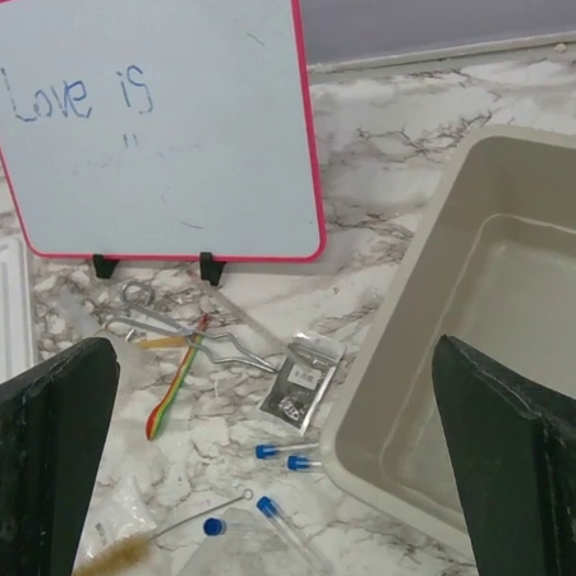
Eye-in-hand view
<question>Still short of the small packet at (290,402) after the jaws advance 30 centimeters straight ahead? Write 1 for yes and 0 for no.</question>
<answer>0</answer>
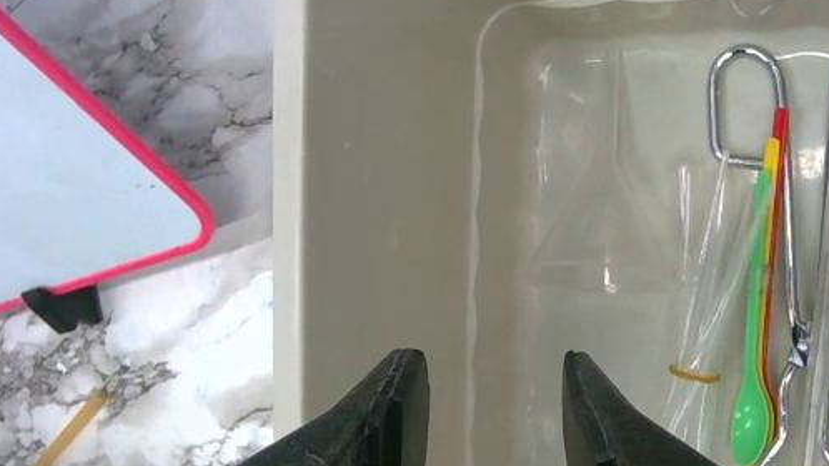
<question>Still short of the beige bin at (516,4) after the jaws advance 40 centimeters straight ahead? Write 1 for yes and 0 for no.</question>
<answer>0</answer>
